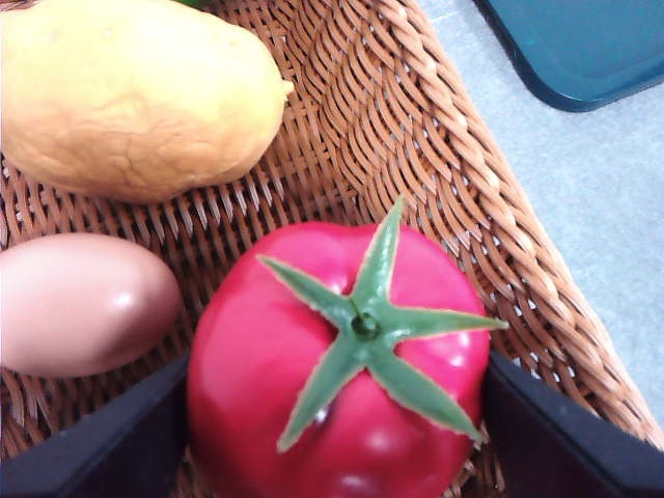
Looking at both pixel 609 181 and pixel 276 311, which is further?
pixel 609 181

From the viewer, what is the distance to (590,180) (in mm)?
210

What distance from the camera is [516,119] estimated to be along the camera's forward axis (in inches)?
8.55

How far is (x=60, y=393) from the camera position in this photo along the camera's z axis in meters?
0.16

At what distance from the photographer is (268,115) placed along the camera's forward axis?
0.519 feet

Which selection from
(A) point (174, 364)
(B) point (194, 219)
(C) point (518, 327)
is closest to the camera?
(A) point (174, 364)

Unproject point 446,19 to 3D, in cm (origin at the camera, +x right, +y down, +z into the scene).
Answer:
(5.2, -11.3, 23.2)

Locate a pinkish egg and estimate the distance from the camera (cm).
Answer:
(84, 301), 13.7 cm

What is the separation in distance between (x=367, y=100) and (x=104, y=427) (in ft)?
0.43

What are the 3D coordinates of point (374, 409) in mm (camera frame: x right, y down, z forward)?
(7, 31, 91)

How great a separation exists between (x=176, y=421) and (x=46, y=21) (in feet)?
0.40

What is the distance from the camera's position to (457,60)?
22.5cm

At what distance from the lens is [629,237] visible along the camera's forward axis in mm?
203

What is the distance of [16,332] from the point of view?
136mm

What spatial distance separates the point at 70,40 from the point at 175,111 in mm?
35

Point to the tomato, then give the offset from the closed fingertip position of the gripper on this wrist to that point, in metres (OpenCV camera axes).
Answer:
[342,363], offset (0.000, -0.007, -0.031)

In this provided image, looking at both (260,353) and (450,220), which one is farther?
(450,220)

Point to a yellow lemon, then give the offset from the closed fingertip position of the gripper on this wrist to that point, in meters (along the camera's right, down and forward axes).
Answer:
[136, 93], offset (-0.059, -0.074, 0.012)

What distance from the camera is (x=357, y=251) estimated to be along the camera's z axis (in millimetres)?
111

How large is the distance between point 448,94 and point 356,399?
9.8 cm
